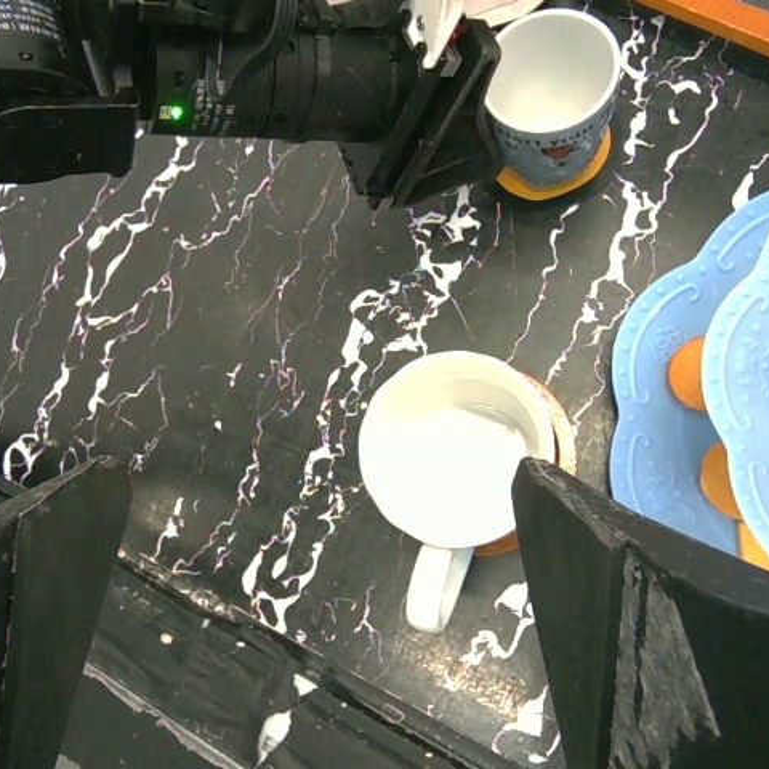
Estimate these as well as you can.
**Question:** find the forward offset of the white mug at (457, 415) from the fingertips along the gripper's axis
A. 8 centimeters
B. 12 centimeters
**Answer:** B. 12 centimeters

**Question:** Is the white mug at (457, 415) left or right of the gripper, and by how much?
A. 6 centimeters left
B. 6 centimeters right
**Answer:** B. 6 centimeters right

